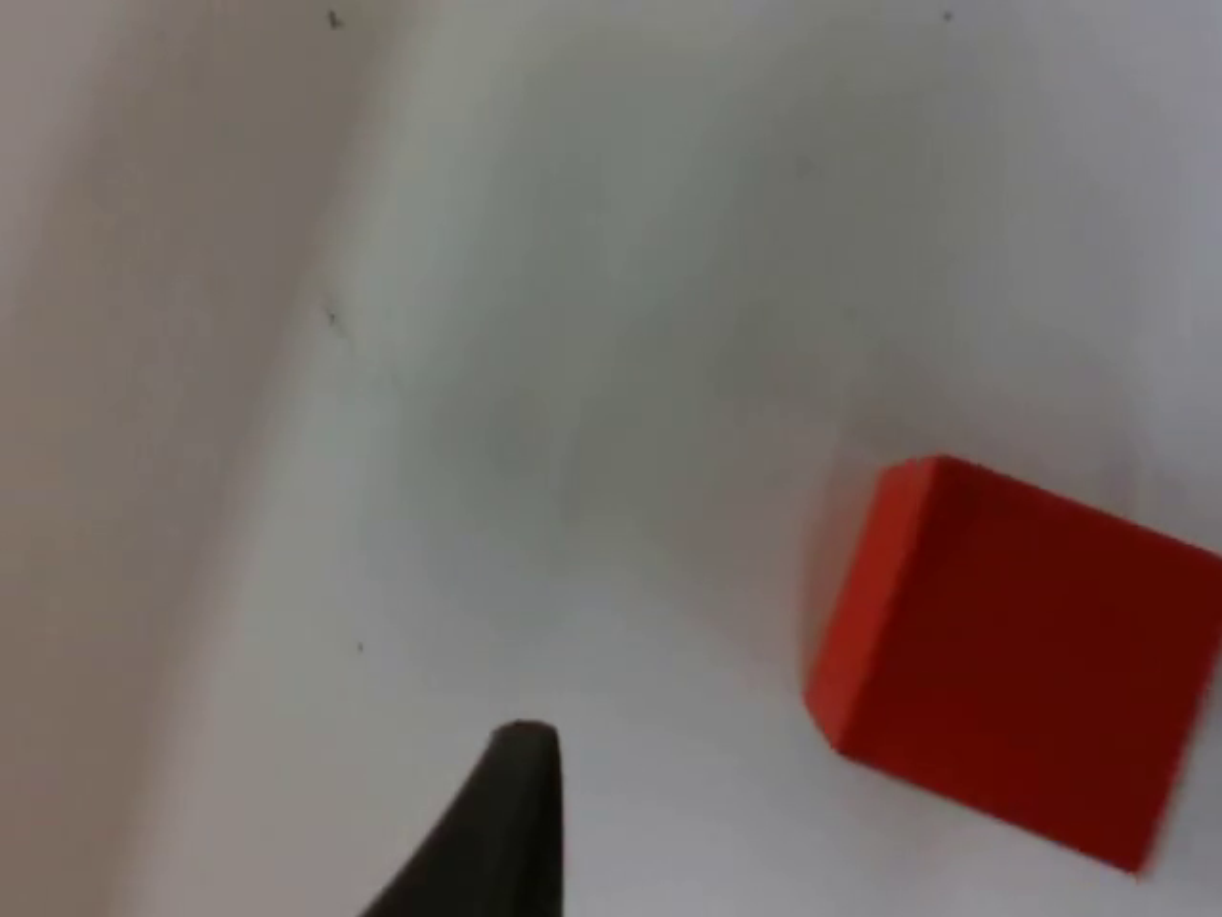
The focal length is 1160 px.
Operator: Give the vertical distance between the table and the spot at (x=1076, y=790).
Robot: It's 0.051 meters up.
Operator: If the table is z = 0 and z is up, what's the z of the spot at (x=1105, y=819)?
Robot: Its height is 0.050 meters.
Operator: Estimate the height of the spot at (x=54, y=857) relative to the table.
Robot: It's 0.000 meters up.
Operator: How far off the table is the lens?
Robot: The camera is at 0.225 meters.
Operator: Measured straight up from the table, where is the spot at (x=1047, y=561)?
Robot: Its height is 0.051 meters.
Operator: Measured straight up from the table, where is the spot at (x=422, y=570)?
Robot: It's 0.000 meters up.
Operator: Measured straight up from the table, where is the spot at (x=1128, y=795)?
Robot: It's 0.050 meters up.
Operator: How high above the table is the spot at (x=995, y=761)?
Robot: Its height is 0.051 meters.
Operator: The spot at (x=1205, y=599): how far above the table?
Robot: Its height is 0.049 meters.
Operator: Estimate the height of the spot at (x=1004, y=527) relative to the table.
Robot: It's 0.050 meters up.
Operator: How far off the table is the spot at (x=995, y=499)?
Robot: Its height is 0.050 meters.
